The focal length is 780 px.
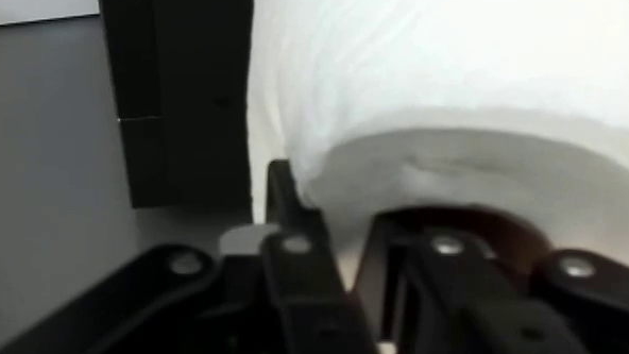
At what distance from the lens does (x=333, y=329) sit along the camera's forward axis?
101 mm

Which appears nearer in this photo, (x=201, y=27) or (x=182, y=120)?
(x=201, y=27)

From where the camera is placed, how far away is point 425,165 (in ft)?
0.46

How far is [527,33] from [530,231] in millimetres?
35

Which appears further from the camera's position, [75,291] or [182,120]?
[75,291]

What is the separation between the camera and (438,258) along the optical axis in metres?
0.13

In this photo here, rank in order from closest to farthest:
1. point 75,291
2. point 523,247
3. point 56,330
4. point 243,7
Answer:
point 56,330 → point 523,247 → point 243,7 → point 75,291

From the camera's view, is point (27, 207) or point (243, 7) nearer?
point (243, 7)

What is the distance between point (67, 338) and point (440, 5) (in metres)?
0.09

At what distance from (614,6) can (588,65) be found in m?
0.02

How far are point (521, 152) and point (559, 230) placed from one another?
0.069 feet

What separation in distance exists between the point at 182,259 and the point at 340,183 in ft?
0.12

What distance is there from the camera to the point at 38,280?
578mm

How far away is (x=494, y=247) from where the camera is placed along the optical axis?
0.489 ft

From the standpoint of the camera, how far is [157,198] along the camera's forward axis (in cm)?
56.1

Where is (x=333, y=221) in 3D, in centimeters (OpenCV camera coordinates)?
(0.3, 0.8, 14.9)

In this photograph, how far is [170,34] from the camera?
17.18 inches

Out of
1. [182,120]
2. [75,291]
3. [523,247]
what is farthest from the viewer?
[75,291]

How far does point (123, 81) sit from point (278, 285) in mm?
370

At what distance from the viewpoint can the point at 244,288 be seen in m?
0.12

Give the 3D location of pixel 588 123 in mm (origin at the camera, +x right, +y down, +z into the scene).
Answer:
(43, -9, 135)

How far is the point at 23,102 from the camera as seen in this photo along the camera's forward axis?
27.57 inches

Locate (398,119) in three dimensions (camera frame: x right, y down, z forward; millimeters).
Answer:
(14, -10, 134)
